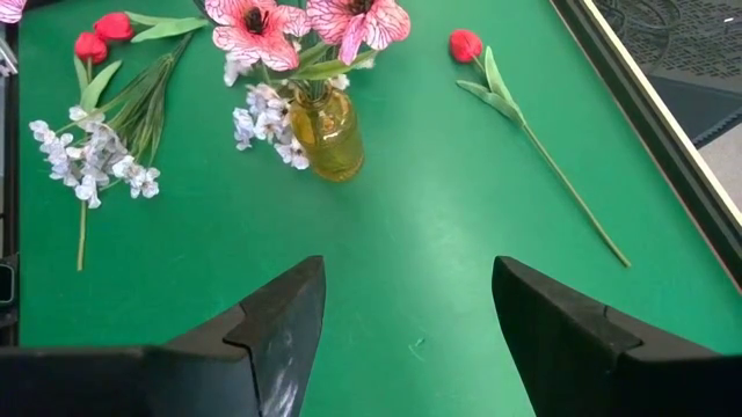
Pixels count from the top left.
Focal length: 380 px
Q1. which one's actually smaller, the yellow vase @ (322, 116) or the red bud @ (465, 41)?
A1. the red bud

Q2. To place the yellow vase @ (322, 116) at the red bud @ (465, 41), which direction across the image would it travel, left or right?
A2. right

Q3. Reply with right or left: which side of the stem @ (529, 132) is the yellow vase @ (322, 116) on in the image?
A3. left

